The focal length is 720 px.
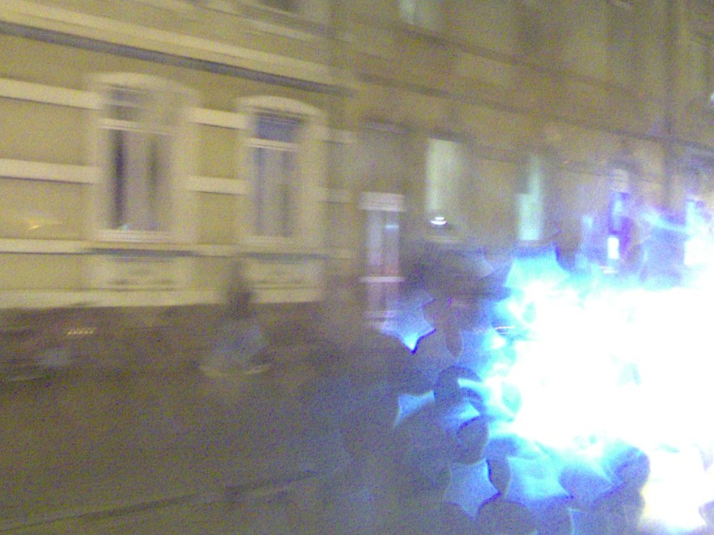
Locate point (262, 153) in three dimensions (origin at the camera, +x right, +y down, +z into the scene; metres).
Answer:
(-1.56, -1.79, 11.69)

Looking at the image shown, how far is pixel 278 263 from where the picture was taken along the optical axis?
1150 cm

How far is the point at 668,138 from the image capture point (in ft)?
62.8

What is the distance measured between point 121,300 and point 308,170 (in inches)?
149

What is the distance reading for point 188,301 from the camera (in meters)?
10.4

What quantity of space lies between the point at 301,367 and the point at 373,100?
16.5 ft

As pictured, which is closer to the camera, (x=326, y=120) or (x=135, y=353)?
(x=135, y=353)

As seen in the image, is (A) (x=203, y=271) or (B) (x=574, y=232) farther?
(B) (x=574, y=232)

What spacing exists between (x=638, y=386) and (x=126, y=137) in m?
7.51

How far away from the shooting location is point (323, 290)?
12061 millimetres

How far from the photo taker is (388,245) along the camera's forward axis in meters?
13.5

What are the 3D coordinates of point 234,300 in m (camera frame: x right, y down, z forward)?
(-1.61, 0.42, 9.38)

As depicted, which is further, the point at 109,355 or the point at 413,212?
the point at 413,212

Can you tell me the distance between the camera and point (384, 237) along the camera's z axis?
13.4 metres

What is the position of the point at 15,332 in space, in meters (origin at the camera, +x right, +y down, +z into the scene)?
(-4.27, 0.79, 8.69)

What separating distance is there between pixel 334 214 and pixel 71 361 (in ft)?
16.4

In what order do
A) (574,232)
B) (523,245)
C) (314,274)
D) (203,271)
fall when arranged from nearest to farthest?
(203,271) < (314,274) < (523,245) < (574,232)

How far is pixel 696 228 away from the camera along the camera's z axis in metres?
20.7

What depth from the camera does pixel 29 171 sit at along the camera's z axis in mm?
8919

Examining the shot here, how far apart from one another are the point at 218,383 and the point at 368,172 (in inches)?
260

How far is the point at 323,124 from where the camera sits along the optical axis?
39.5ft

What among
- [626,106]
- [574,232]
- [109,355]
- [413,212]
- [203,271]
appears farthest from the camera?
[626,106]

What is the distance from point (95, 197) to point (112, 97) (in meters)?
1.43
